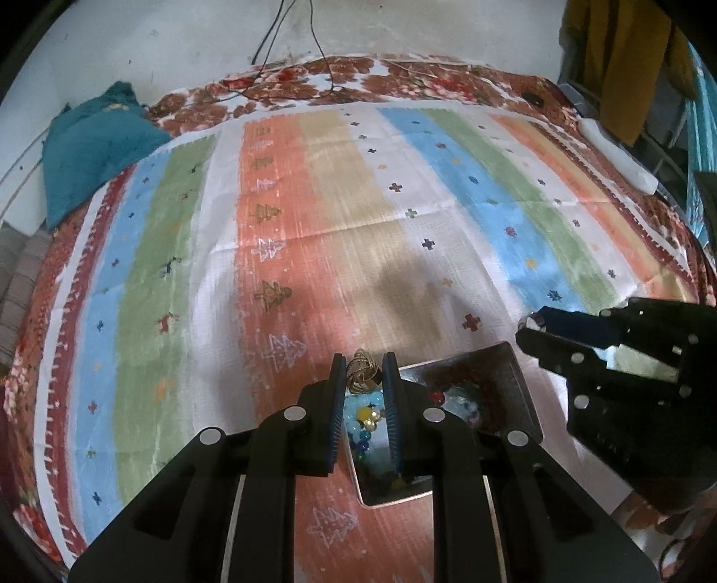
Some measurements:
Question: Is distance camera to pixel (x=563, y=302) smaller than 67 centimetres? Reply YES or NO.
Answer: YES

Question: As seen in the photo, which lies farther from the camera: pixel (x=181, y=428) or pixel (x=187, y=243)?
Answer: Pixel (x=187, y=243)

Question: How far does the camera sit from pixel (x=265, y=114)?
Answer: Around 52.0 centimetres

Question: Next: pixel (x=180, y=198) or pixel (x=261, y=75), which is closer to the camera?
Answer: Pixel (x=180, y=198)

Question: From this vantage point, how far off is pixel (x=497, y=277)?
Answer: Around 30.3 centimetres

